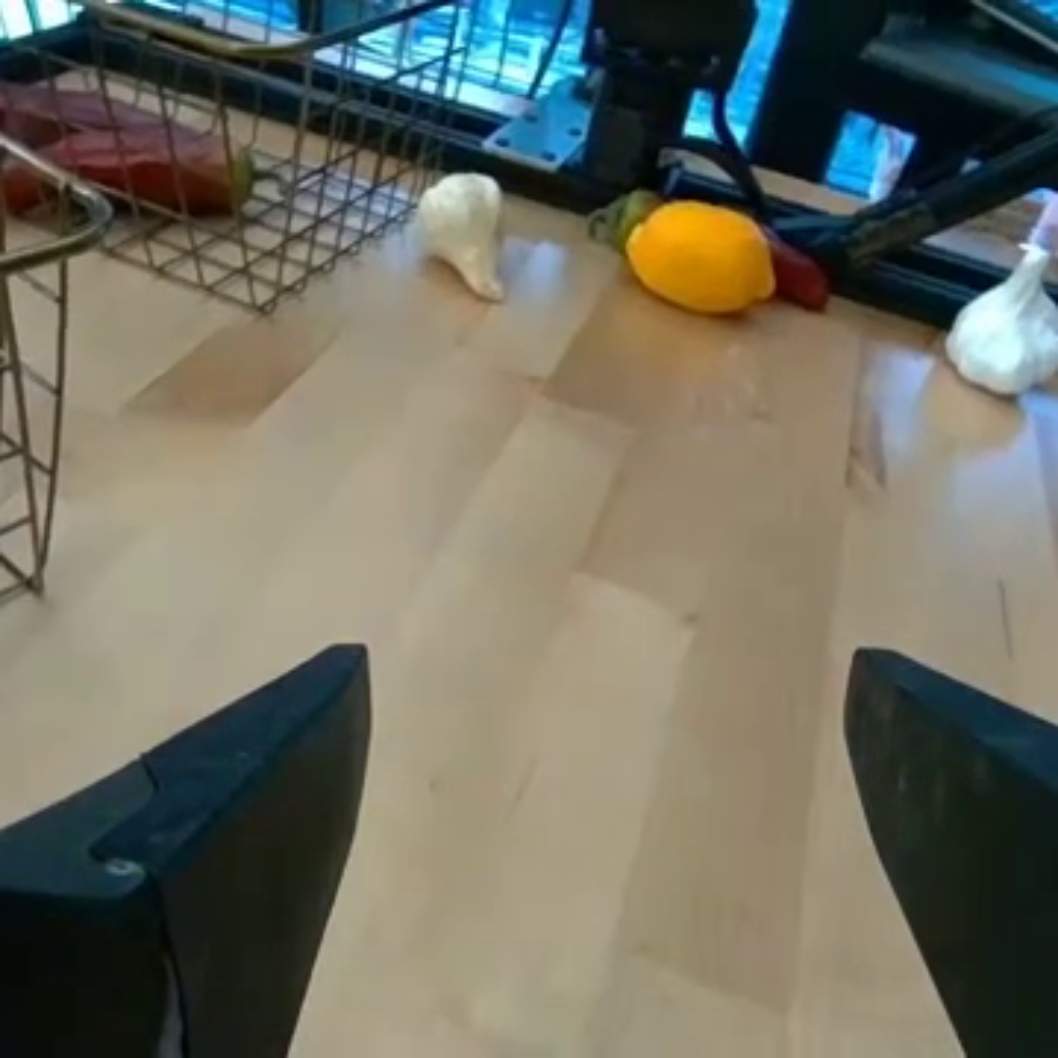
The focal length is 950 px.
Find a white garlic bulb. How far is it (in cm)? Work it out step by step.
Location: (456, 216)
Edge pixels: (458, 174), (462, 277)
Size in pixels = sqrt((462 - 458)^2 + (277 - 174)^2) = 103 px
Actual size ≈ 5.3 cm
Distance = focal length * actual size / size in pixels = 950 * 5.3 / 103 = 48.9 cm
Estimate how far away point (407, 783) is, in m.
0.28
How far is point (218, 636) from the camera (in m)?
0.30
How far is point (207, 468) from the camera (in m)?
0.36
